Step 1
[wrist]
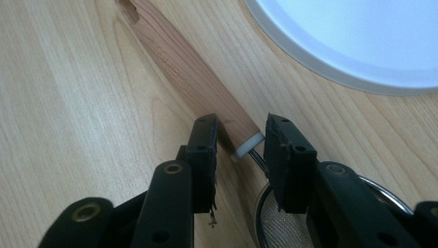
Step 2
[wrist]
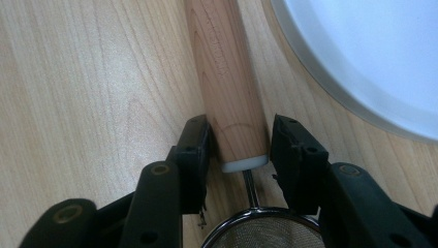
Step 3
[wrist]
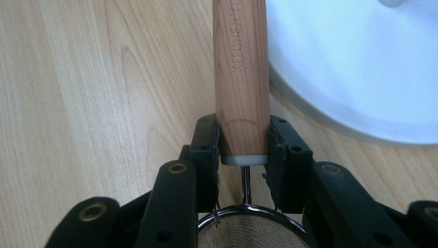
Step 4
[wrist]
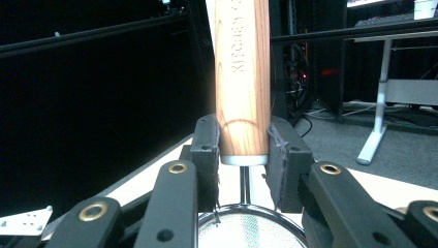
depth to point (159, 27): 129.4 cm
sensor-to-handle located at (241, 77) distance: 9.5 cm
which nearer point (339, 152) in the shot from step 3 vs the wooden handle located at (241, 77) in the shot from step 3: The wooden handle located at (241, 77) in the shot from step 3
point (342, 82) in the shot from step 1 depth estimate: 14.1 cm
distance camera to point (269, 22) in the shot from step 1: 14.0 cm
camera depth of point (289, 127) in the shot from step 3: 9.1 cm
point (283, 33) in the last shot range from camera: 171.0 cm
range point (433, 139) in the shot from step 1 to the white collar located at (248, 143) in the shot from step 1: 13.2 cm
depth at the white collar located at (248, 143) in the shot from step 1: 9.7 cm
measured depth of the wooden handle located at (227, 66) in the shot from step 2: 8.8 cm
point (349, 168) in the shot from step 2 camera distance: 6.8 cm
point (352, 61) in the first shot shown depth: 13.7 cm
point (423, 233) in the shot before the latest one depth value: 5.3 cm
